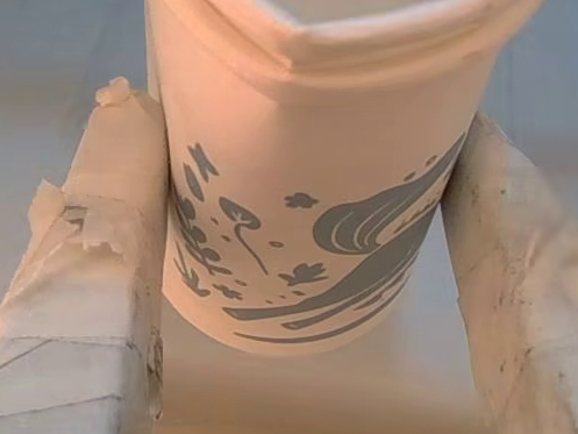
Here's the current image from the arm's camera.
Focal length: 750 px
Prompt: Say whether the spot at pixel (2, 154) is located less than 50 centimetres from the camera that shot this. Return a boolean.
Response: true

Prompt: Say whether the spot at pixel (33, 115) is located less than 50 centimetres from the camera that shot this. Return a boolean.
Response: true

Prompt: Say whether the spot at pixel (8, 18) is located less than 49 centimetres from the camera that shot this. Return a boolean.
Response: true

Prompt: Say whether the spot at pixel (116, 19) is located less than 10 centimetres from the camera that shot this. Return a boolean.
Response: false

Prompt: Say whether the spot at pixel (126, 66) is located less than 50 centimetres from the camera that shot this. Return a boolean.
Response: true

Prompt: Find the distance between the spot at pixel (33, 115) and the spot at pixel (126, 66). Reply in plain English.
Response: The Euclidean distance from the spot at pixel (33, 115) to the spot at pixel (126, 66) measures 3.3 centimetres.

